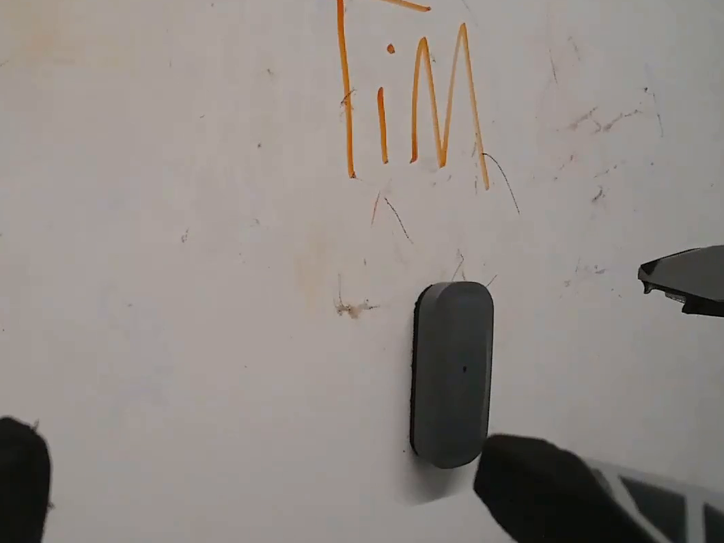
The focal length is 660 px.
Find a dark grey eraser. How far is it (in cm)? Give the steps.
Location: (451, 329)
Edge pixels: (447, 467), (455, 281)
Size in the image = √((455 - 447)² + (467 - 281)²) = 186 px
Physical size ≈ 12.4 cm
Depth = focal length × physical size / size in the image = 660 × 12.4 / 186 = 44.0 cm
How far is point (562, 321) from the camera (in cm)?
52.8
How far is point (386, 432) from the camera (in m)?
0.44
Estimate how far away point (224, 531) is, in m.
0.38
